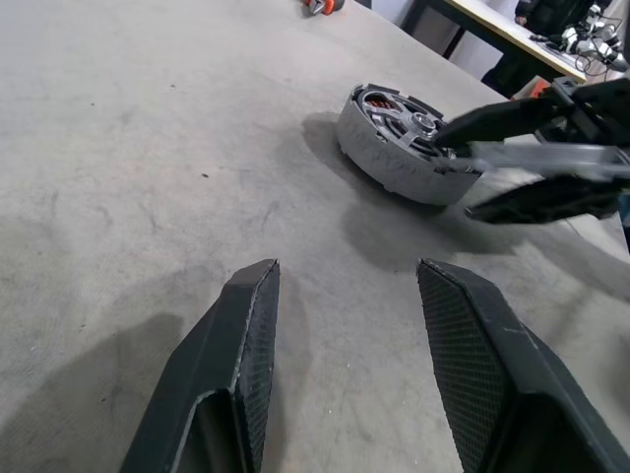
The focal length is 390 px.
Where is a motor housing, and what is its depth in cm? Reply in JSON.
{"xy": [394, 148], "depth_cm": 20.1}
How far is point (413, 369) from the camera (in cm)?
14.1
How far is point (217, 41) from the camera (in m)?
0.273
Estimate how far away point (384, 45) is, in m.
0.483
